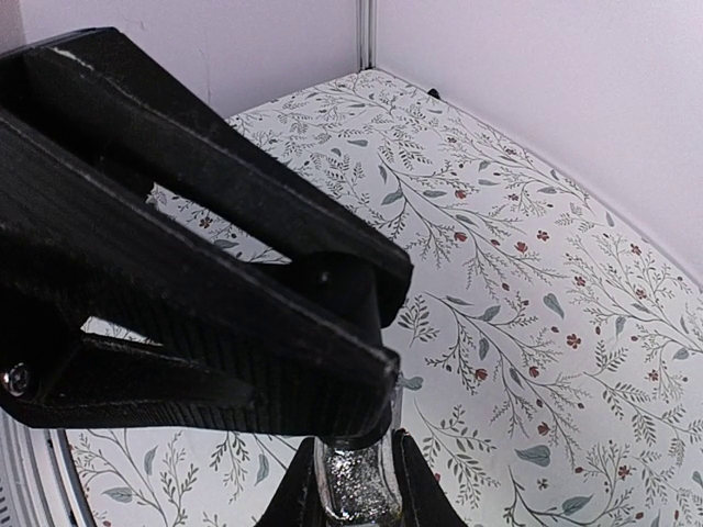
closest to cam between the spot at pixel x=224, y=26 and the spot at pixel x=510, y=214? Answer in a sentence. Between the spot at pixel x=224, y=26 and the spot at pixel x=510, y=214, the one more in the foreground is the spot at pixel x=510, y=214.
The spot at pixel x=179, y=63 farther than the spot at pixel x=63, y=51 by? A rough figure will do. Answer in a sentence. The depth of the spot at pixel x=179, y=63 minus the depth of the spot at pixel x=63, y=51 comes out to 49 centimetres.
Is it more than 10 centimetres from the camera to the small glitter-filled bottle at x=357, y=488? no
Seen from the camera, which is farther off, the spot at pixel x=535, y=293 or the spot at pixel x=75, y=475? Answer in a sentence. Of the spot at pixel x=535, y=293 and the spot at pixel x=75, y=475, the more distant from the viewpoint is the spot at pixel x=535, y=293.
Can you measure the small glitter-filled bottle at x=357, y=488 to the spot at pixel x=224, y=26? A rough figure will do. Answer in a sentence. The straight-line distance between the small glitter-filled bottle at x=357, y=488 and the spot at pixel x=224, y=26 is 68 centimetres.
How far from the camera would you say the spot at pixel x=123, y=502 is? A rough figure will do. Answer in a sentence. The distance from the camera to the spot at pixel x=123, y=502 is 23 centimetres.
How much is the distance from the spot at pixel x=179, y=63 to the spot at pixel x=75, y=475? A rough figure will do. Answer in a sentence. The actual distance between the spot at pixel x=179, y=63 and the spot at pixel x=75, y=475 is close to 61 centimetres.
